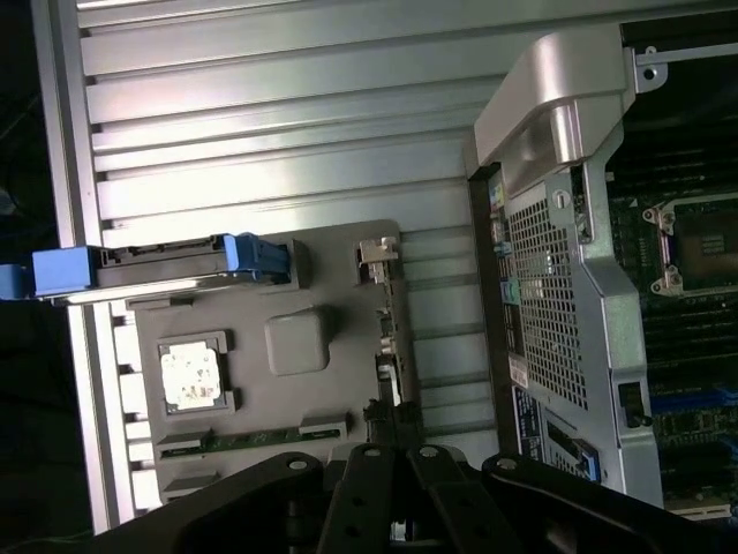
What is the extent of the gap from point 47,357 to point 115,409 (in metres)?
1.12

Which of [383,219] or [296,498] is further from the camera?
[383,219]

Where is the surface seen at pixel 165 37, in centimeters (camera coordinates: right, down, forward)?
(-16.6, -20.1, 36.8)

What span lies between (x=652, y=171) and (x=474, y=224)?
0.464 feet

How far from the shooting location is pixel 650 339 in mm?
345

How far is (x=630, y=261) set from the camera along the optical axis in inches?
13.46

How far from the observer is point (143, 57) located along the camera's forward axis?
36.9cm

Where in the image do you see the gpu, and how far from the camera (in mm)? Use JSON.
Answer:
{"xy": [389, 346], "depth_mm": 295}

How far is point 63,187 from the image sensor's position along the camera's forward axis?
373 mm

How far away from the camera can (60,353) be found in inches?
49.08

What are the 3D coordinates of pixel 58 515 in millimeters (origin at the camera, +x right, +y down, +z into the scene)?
(-868, 651, 1257)

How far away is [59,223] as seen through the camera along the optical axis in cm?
37.4

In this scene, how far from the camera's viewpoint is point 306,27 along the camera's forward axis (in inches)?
14.48

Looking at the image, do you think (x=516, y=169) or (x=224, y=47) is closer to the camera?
(x=516, y=169)

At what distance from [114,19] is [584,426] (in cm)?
45.3

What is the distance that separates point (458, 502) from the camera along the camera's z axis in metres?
0.09

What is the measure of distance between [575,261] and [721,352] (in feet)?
0.73
